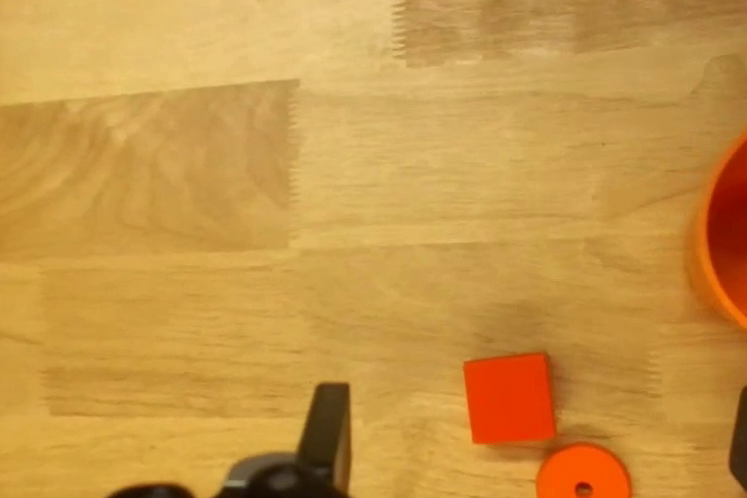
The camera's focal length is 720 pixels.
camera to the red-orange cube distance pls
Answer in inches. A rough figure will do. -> approximately 11 inches
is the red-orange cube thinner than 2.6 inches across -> yes
